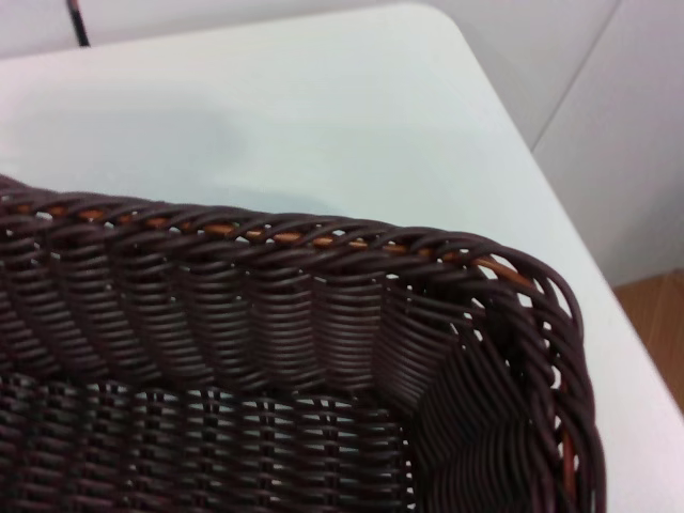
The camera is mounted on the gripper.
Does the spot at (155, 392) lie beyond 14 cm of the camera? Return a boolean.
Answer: true
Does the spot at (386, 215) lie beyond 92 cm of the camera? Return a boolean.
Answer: false
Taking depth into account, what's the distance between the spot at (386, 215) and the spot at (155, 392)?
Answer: My estimate is 17.6 cm.
